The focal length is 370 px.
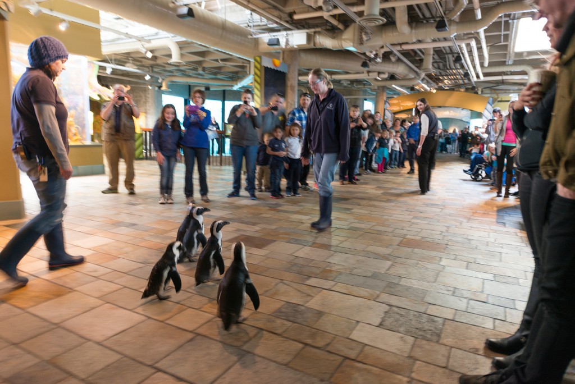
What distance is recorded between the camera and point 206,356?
1.98m

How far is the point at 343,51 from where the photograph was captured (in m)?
14.8

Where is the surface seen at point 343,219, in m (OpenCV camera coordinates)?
(0.82, 0.40, 5.36)

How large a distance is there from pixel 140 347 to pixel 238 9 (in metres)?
11.2

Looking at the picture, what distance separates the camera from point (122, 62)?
63.1ft

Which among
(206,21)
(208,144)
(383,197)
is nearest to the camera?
(208,144)

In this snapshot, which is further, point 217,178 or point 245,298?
point 217,178

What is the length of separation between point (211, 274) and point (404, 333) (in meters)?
1.54

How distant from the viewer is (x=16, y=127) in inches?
112

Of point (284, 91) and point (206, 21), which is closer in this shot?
point (206, 21)

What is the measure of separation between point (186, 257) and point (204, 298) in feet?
2.72

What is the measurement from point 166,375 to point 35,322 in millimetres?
1096

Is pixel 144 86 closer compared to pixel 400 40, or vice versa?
pixel 400 40

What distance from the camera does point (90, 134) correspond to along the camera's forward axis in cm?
992

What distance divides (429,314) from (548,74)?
5.26ft

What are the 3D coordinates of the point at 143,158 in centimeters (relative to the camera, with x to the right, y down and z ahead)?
(-625, -145, 1585)

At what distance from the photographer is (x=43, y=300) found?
2594 millimetres

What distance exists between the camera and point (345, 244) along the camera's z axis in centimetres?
411

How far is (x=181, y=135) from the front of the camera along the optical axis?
6.03 metres

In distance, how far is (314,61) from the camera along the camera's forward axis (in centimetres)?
1345

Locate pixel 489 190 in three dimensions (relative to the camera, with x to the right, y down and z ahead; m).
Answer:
(4.83, -0.05, 8.73)

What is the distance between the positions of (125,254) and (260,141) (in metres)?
4.30

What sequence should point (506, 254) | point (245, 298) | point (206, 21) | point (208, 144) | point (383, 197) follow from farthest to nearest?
point (206, 21) → point (383, 197) → point (208, 144) → point (506, 254) → point (245, 298)
